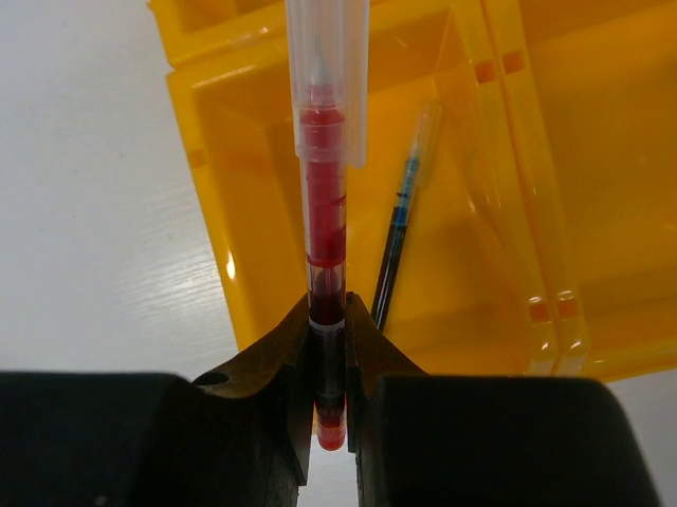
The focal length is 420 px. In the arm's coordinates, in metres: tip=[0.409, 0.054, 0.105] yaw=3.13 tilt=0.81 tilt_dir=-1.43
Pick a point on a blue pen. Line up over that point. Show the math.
Blue pen: at (400, 227)
Spot straight below the gripper: (363, 273)
Error right in the image ≈ 0.021 m
Error up in the image ≈ 0.026 m
Image right, in the arm's axes = (cos(yaw), sin(yaw)) = (cos(3.13), sin(3.13)) = (-1.000, 0.012)
Image up, in the arm's axes = (-sin(yaw), cos(yaw)) = (-0.012, -1.000)
Move = error right × image right + error up × image up = 0.021 × (-1.000, 0.012) + 0.026 × (-0.012, -1.000) = (-0.021, -0.026) m
Goal = tip + move = (0.409, 0.054) + (-0.021, -0.026) = (0.388, 0.028) m
Length of the move = √((-0.021)² + (-0.026)²) = 0.033 m
Already lined up (within 0.02 m)? 0.033 ≥ 0.02, so no
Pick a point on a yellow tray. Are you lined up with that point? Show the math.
Yellow tray: at (264, 211)
Spot straight below the gripper: (363, 273)
Error right in the image ≈ -0.042 m
Error up in the image ≈ 0.035 m
Image right, in the arm's axes = (cos(yaw), sin(yaw)) = (cos(3.13), sin(3.13)) = (-1.000, 0.012)
Image up, in the arm's axes = (-sin(yaw), cos(yaw)) = (-0.012, -1.000)
Move = error right × image right + error up × image up = -0.042 × (-1.000, 0.012) + 0.035 × (-0.012, -1.000) = (0.042, -0.036) m
Goal = tip + move = (0.409, 0.054) + (0.042, -0.036) = (0.451, 0.018) m
Length of the move = √(0.042² + (-0.036)²) = 0.055 m
Lined up (within 0.02 m)? 0.055 ≥ 0.02, so no
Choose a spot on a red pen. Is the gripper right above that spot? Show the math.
Red pen: at (322, 190)
Spot straight below the gripper: (363, 273)
Error right in the image ≈ 0.012 m, ignoring height (the point only appears left of the landing spot because of the viewpoint)
Error up in the image ≈ 0.036 m
Image right, in the arm's axes = (cos(yaw), sin(yaw)) = (cos(3.13), sin(3.13)) = (-1.000, 0.012)
Image up, in the arm's axes = (-sin(yaw), cos(yaw)) = (-0.012, -1.000)
Move = error right × image right + error up × image up = 0.012 × (-1.000, 0.012) + 0.036 × (-0.012, -1.000) = (-0.012, -0.036) m
Goal = tip + move = (0.409, 0.054) + (-0.012, -0.036) = (0.397, 0.018) m
Length of the move = √((-0.012)² + (-0.036)²) = 0.038 m
Lined up (within 0.02 m)? 0.038 ≥ 0.02, so no
